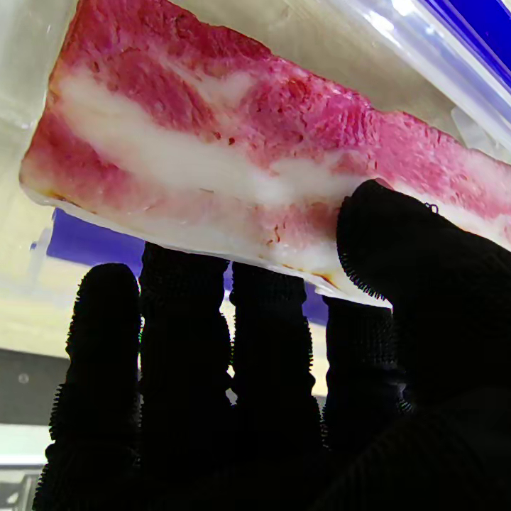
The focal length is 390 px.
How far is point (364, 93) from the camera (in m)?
0.151
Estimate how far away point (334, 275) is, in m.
0.104
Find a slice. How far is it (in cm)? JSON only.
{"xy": [206, 147], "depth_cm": 9.2}
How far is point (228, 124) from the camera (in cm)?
9.4
